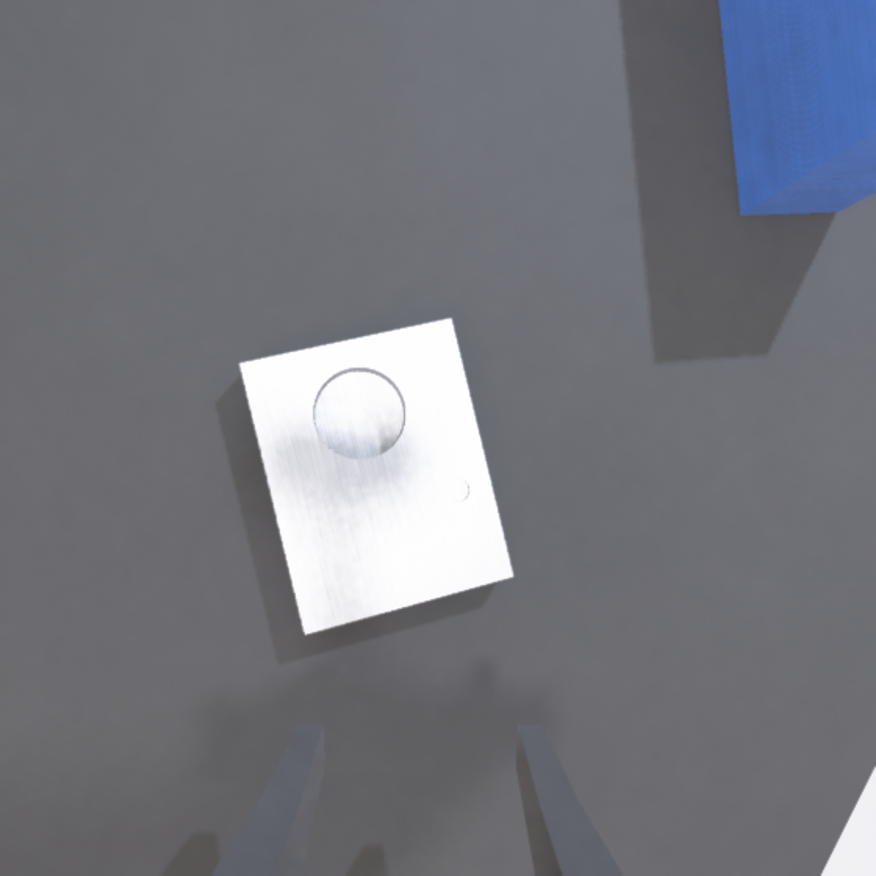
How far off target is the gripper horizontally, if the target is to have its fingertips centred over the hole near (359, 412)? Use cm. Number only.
9.7
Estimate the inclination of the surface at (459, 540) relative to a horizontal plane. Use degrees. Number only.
0
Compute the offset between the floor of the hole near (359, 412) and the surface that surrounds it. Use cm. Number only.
1.3
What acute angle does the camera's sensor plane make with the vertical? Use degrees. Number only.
82
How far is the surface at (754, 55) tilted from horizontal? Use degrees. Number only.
90
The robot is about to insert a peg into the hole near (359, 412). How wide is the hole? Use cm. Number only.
3.2
